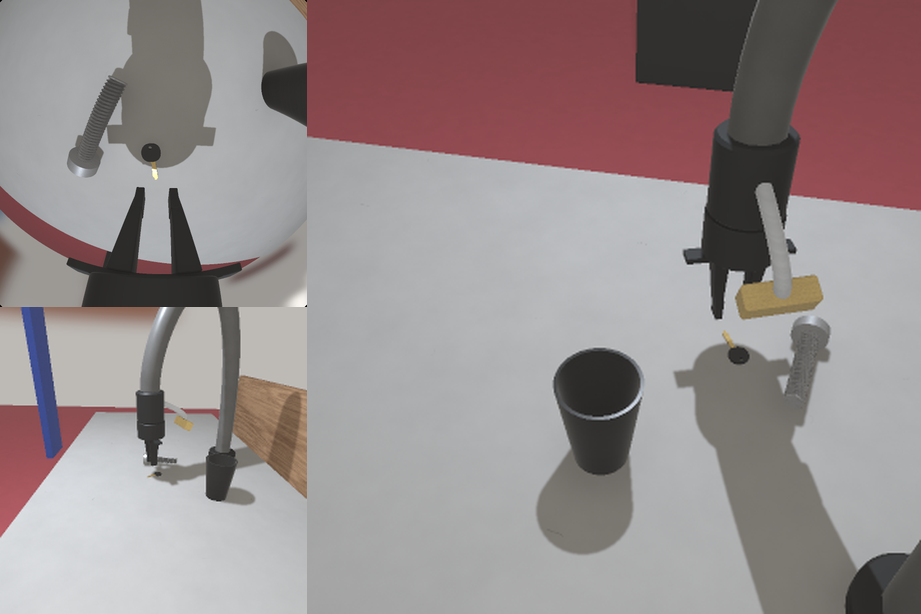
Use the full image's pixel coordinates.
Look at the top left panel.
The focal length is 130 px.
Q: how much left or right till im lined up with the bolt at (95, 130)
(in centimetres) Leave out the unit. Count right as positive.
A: -5.8
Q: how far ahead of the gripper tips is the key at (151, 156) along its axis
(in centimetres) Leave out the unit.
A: 4.1
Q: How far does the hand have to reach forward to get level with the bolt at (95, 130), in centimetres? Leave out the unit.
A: 2.1
